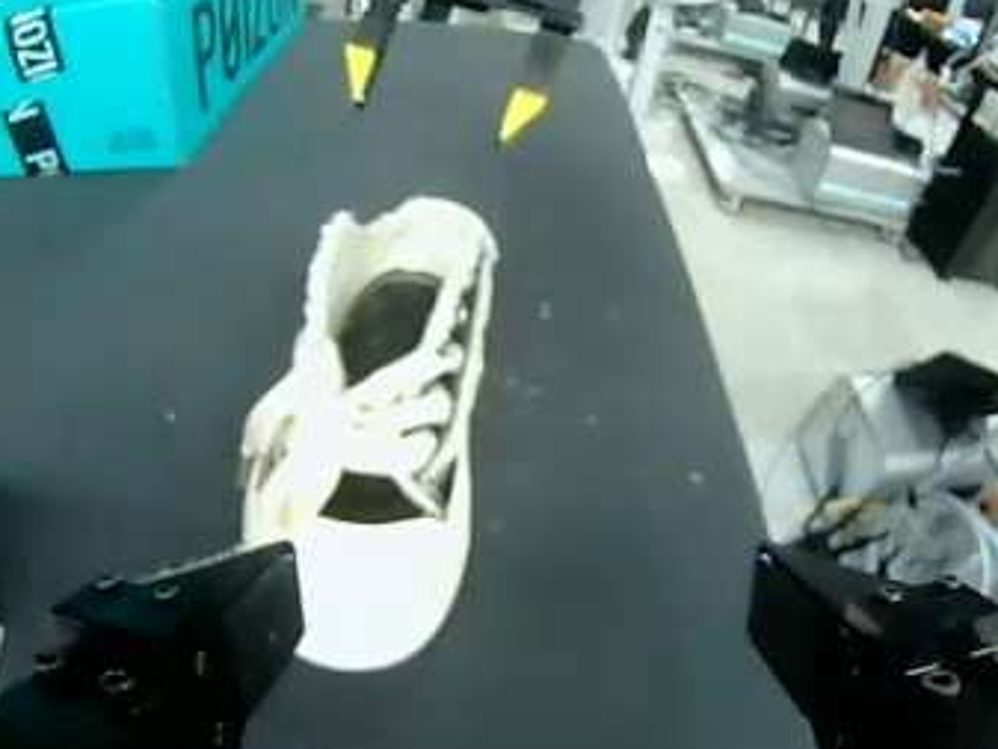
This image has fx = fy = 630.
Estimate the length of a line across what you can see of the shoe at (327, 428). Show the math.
Physical span ≈ 9.4 cm
Edge pixels: (245, 421), (470, 441)
Span in the image = sqrt((470 - 245)^2 + (441 - 421)^2) = 226 px
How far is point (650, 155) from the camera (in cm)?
218.3
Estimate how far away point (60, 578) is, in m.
0.219
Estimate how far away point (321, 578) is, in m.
0.212
